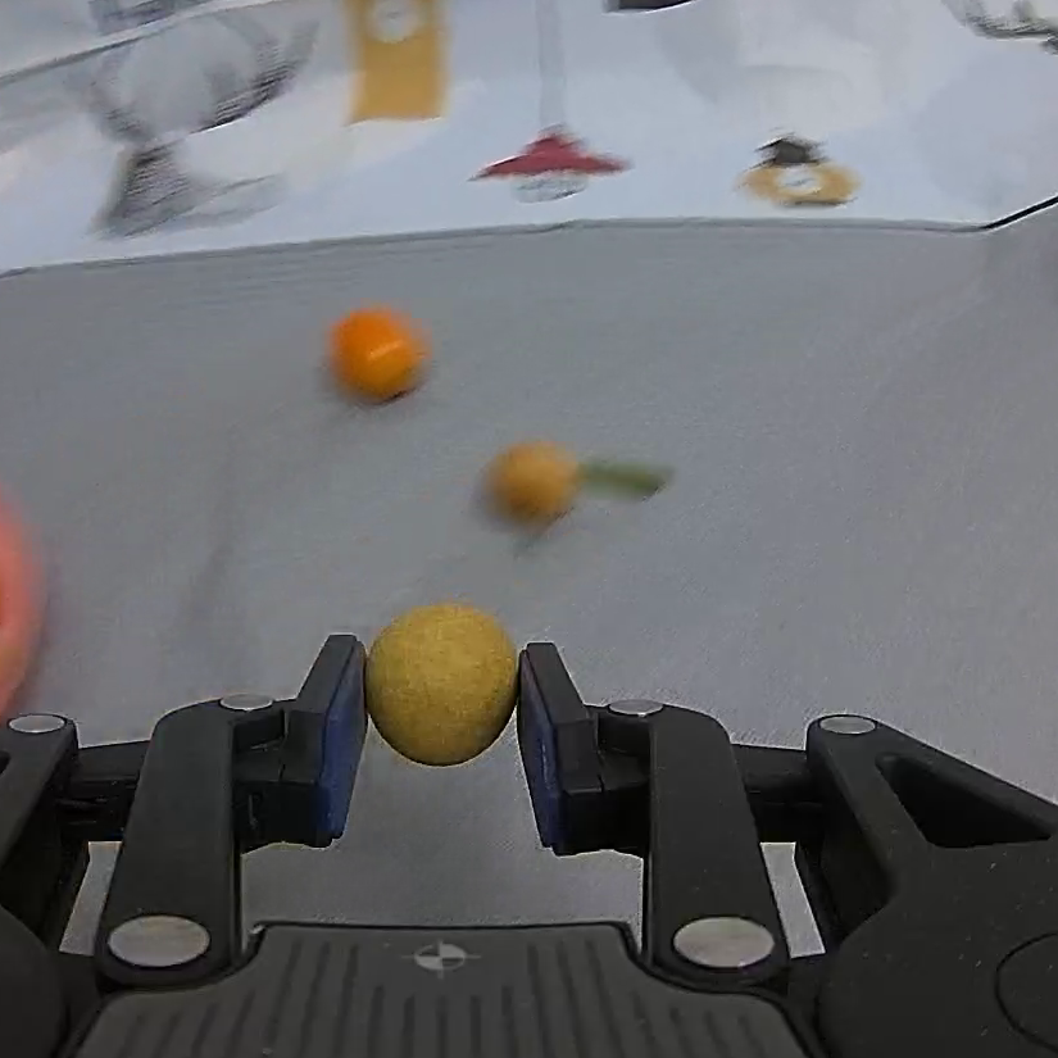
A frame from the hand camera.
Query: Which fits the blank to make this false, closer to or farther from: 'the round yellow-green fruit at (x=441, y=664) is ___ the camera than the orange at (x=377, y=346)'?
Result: Farther from
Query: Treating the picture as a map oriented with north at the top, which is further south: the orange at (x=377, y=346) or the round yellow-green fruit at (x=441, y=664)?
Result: The round yellow-green fruit
